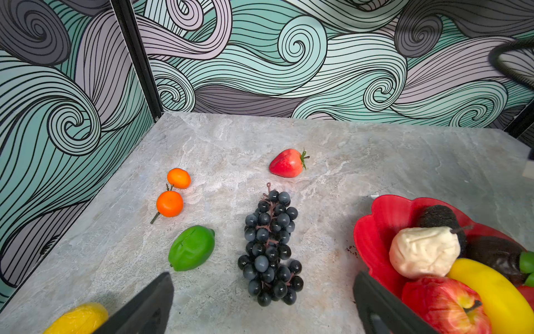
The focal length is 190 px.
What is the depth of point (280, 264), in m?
0.28
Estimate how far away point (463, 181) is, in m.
0.43
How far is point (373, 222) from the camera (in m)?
0.29
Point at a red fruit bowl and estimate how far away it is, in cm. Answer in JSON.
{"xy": [395, 213], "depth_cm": 31.7}
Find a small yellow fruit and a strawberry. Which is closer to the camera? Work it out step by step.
Small yellow fruit: pixel (84, 318), depth: about 19.2 cm
Strawberry: pixel (286, 166), depth: about 39.2 cm
Comparison: 19.2 < 39.2
Closer to the camera: small yellow fruit
